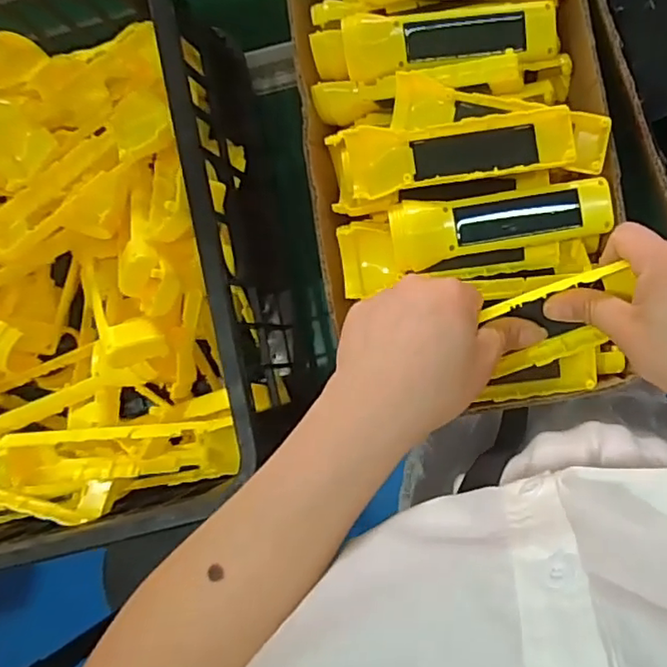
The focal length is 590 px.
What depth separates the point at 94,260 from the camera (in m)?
0.54

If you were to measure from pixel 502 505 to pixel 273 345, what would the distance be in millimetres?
305

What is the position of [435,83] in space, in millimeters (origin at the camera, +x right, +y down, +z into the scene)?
(82, -193, 438)

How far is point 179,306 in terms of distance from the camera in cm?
47.1

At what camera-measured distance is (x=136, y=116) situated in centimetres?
50.4

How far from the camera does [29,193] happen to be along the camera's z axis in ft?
1.70

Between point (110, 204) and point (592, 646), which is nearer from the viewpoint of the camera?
point (592, 646)

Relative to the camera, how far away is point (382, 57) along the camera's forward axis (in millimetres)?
449

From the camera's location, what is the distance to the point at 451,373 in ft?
0.94

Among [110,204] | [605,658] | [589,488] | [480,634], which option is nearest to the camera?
[605,658]

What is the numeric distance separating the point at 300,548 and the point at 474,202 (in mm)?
268

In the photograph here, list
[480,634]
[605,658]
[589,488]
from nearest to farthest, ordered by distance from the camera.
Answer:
[605,658], [480,634], [589,488]

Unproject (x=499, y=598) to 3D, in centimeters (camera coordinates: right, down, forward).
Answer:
(6.2, 9.5, 21.0)

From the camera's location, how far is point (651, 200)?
1.289 feet

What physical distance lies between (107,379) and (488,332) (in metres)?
0.29

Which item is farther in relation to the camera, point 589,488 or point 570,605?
point 589,488

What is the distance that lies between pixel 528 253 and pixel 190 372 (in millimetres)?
273

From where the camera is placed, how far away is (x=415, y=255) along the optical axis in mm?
418

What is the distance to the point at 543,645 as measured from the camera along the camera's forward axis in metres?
0.19

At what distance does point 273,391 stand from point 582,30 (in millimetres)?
368

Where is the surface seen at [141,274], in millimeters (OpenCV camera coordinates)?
(-127, -45, 467)

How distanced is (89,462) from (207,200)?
21.1cm
